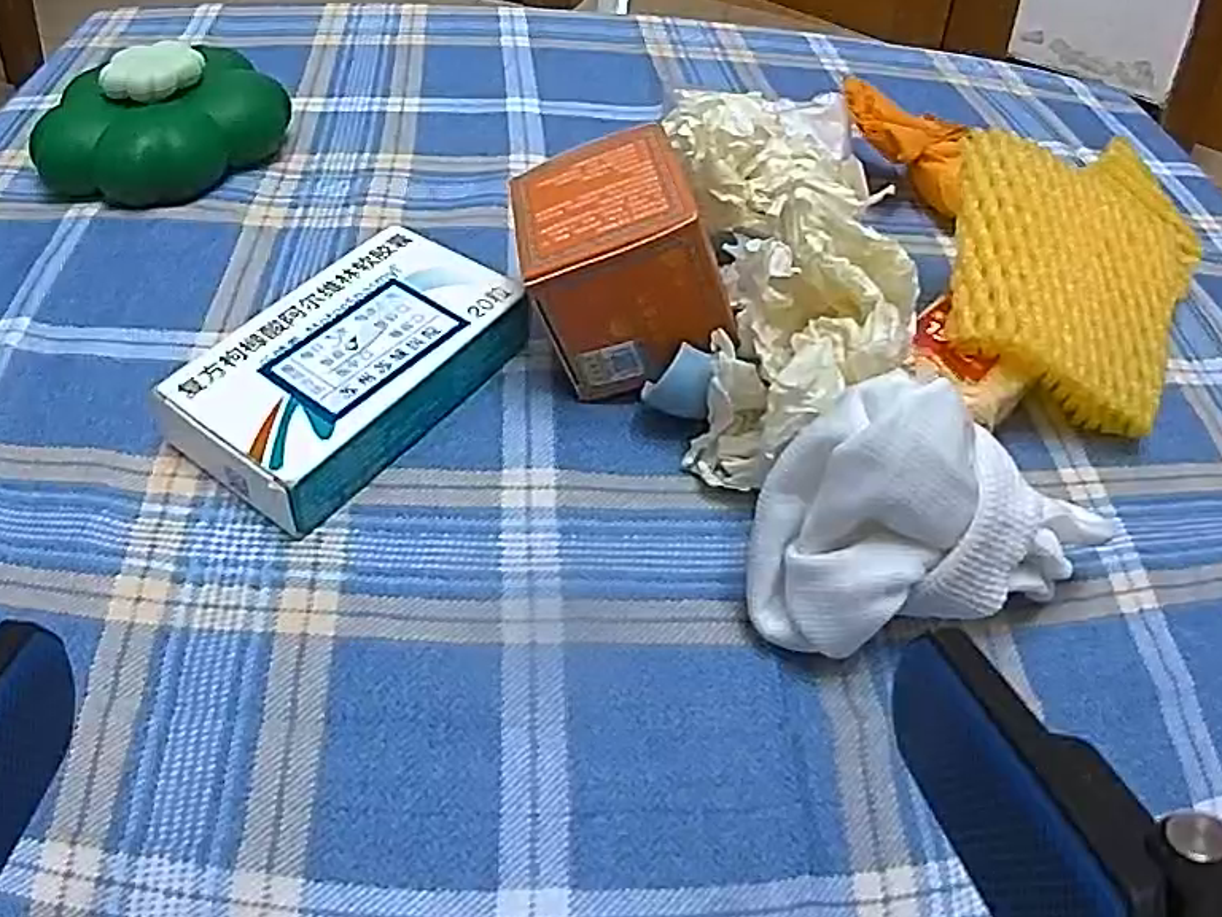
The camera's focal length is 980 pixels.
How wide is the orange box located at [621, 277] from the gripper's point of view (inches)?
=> About 1.7 inches across.
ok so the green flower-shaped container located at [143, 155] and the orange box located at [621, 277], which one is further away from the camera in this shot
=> I'd go with the green flower-shaped container.
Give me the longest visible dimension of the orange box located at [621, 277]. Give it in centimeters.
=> Around 6.1 centimeters long.
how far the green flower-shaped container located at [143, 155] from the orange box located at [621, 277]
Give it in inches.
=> It's about 6.8 inches.
